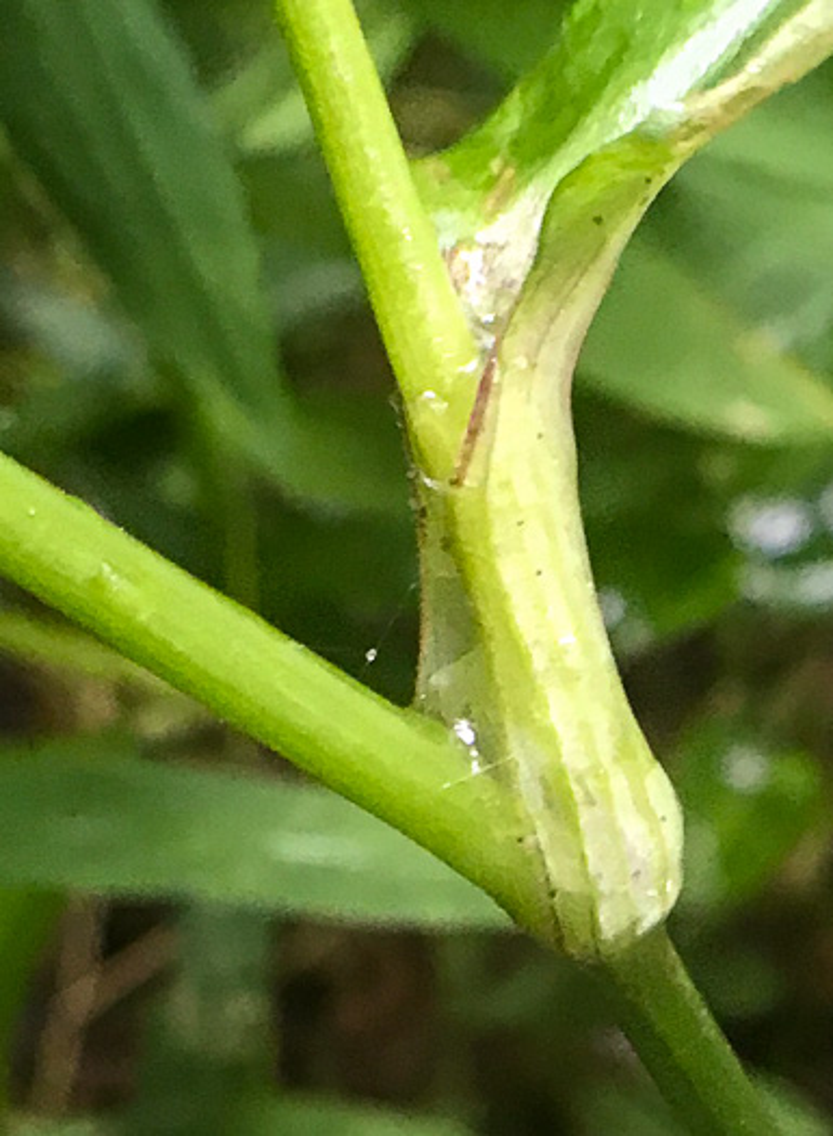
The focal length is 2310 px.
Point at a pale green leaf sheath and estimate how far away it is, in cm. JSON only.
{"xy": [554, 600], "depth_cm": 4.9}
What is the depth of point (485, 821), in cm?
4.8
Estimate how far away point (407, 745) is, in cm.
4.8
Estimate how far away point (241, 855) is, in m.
0.073
